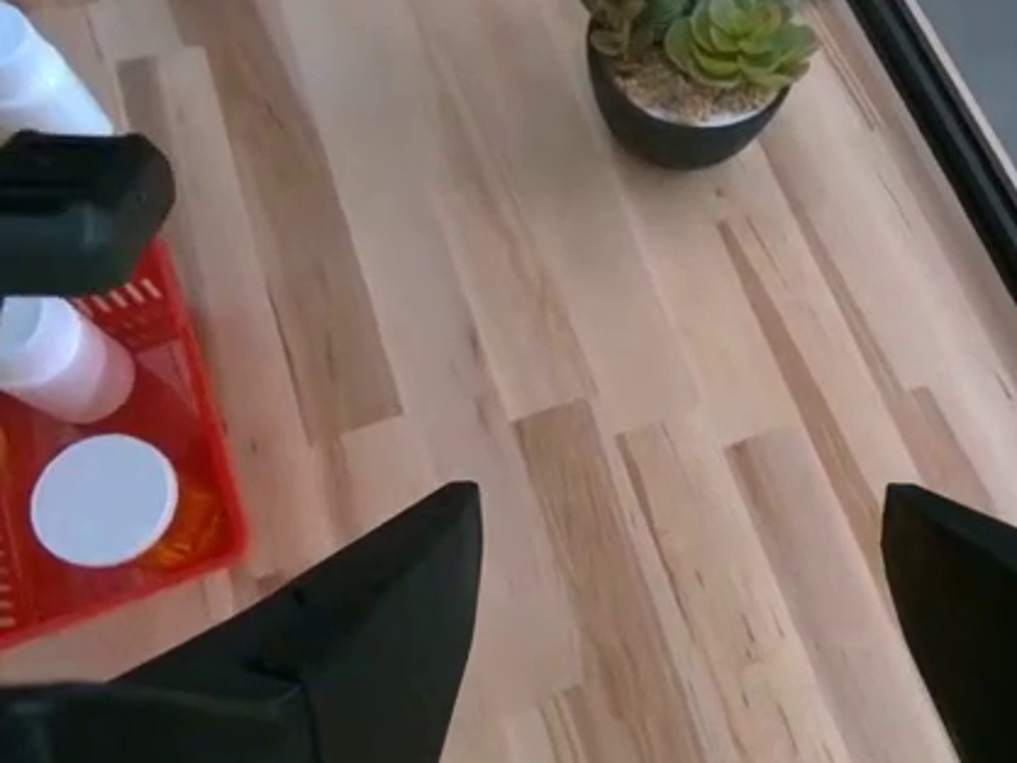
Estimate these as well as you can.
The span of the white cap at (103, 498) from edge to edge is 47 mm.
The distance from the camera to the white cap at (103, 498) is 271 mm.
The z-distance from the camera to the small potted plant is 359 mm.
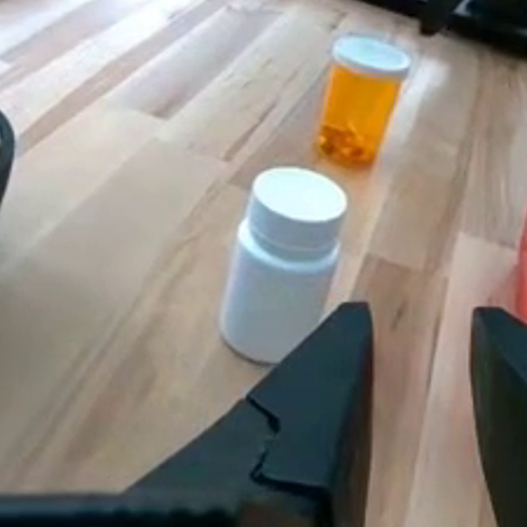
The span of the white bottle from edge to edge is 38 mm.
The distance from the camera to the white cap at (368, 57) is 424 mm.
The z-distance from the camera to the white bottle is 272 mm.
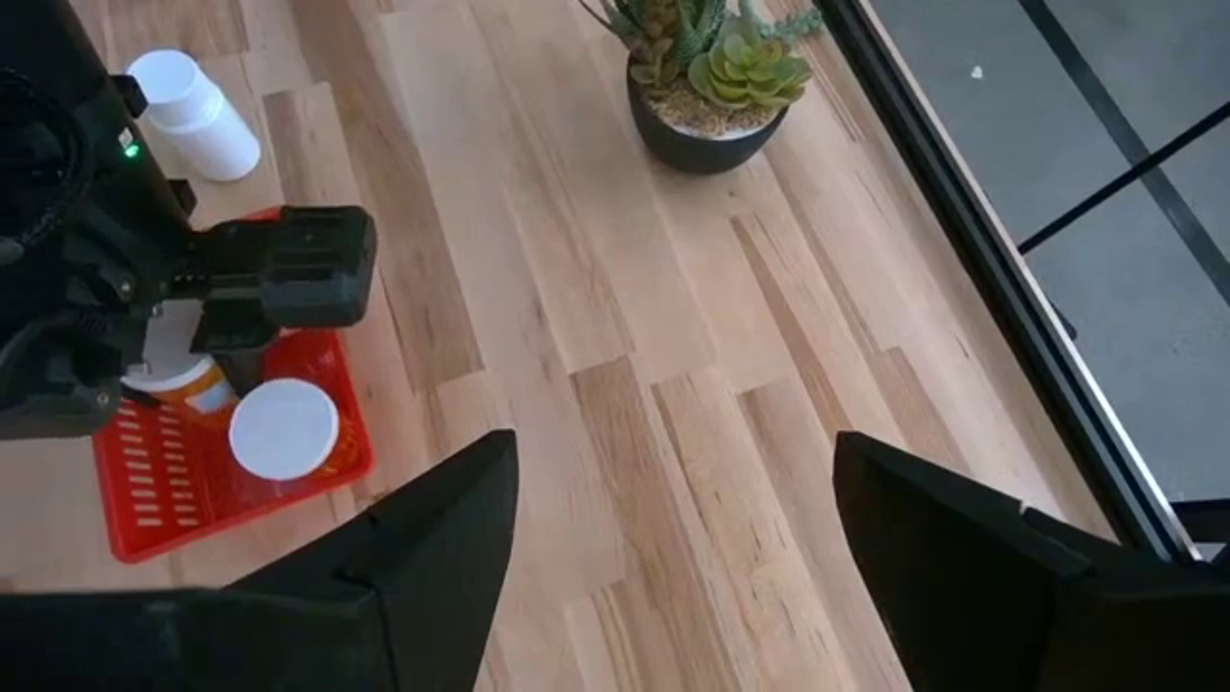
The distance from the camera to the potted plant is 356 mm.
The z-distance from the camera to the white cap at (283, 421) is 280 mm.
